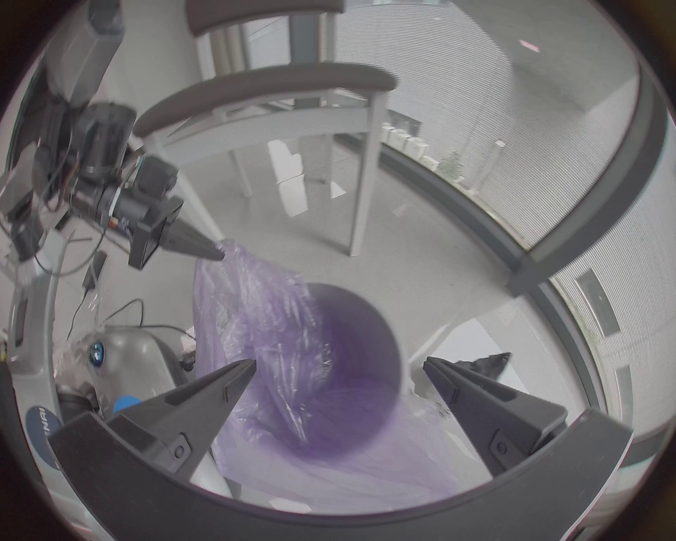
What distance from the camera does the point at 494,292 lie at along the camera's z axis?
481 mm

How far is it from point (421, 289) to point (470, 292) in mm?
169

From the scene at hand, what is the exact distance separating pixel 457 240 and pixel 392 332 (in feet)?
1.815

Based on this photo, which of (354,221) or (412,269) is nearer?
(354,221)

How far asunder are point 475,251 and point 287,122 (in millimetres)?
684

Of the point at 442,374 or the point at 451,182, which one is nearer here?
the point at 442,374

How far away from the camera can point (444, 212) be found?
65.2 centimetres

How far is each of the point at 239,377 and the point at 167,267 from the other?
27.60 inches

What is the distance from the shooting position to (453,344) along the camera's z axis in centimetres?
41.1

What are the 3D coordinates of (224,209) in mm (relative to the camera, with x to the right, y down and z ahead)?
(-455, -247, 648)

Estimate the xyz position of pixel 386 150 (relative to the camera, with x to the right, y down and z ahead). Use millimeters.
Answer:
(244, -583, 773)

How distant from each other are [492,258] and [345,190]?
24.51 inches

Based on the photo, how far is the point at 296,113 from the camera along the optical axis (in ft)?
0.628

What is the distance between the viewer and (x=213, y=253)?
18.6 centimetres

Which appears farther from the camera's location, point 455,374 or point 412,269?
point 412,269

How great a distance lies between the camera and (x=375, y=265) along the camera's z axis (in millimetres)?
527

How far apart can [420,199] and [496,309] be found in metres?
0.499

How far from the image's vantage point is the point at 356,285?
1.631ft

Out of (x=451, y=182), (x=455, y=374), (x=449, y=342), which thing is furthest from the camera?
(x=451, y=182)

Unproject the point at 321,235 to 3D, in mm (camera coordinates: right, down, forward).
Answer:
(-46, -112, 578)

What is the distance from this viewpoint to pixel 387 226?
602 mm

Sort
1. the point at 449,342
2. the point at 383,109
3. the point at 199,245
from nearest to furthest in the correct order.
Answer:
the point at 199,245 < the point at 383,109 < the point at 449,342

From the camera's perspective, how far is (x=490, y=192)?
0.518 metres
